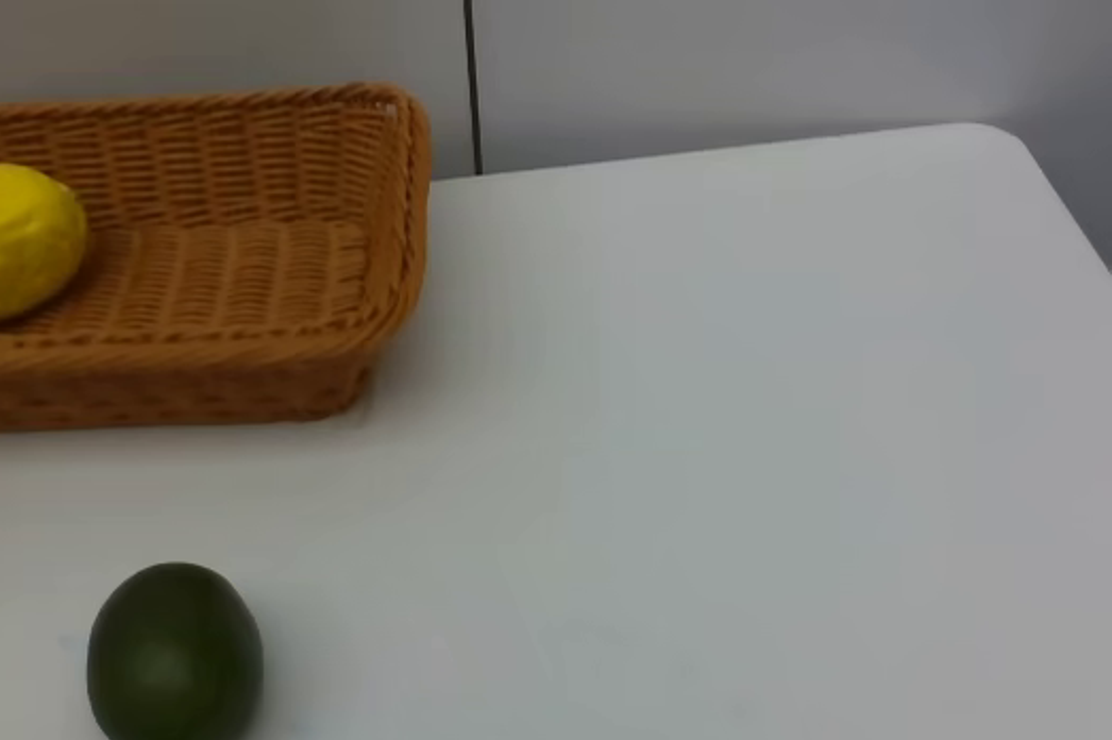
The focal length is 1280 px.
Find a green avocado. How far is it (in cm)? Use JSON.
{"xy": [177, 660], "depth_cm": 41.0}
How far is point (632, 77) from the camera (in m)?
0.653
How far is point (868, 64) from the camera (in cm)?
64.9
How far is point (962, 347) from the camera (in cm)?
54.4
